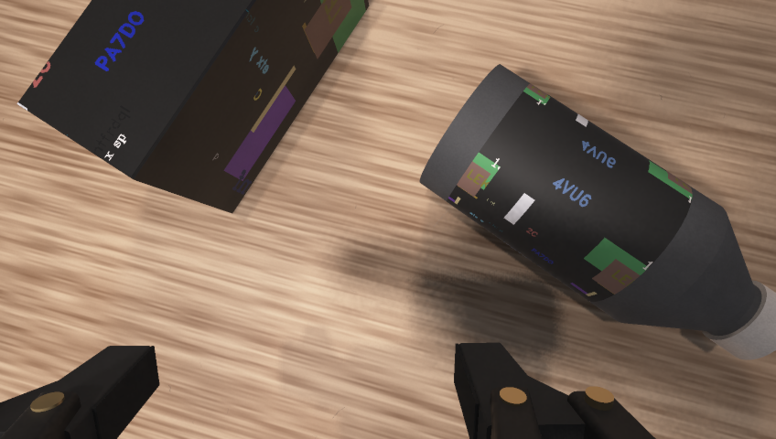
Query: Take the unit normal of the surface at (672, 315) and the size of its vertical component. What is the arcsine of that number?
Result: around 34°
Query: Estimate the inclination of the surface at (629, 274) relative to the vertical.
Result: around 53°
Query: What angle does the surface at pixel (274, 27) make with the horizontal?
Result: around 90°
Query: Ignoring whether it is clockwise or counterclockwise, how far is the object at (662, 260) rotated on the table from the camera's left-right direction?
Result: around 36°
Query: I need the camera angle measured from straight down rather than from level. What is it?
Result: around 8°
